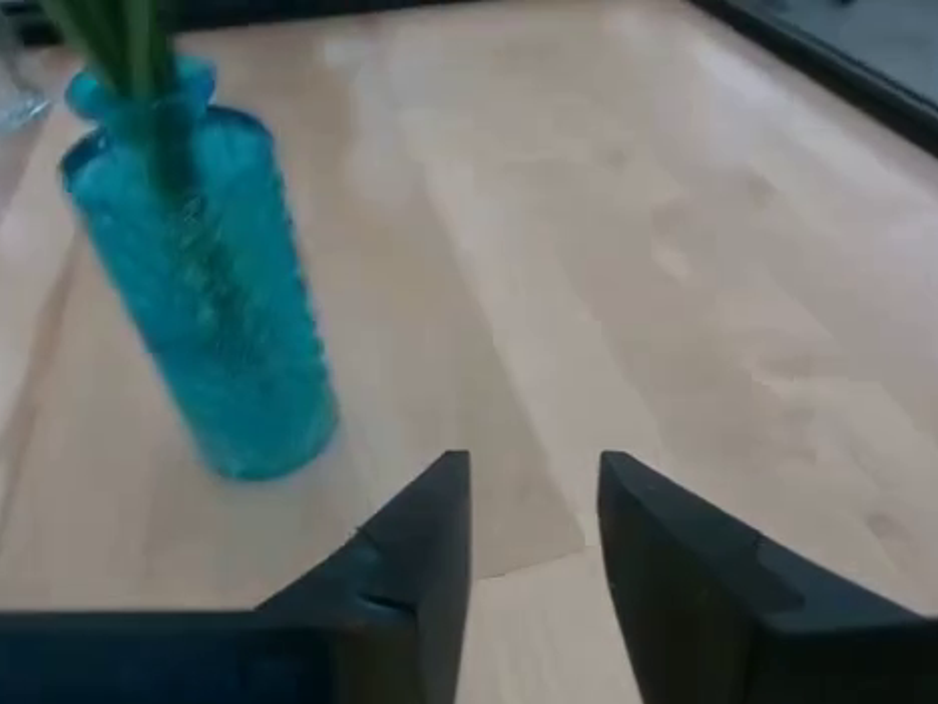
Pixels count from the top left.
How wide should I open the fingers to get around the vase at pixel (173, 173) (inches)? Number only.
1.9
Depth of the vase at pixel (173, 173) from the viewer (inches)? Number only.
6.4
